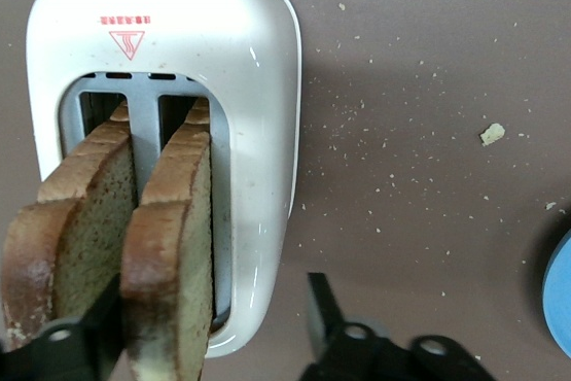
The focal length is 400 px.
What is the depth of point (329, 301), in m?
0.132
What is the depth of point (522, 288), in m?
0.354
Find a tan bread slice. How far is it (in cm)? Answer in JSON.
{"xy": [64, 239], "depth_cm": 14.5}
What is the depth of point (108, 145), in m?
0.186
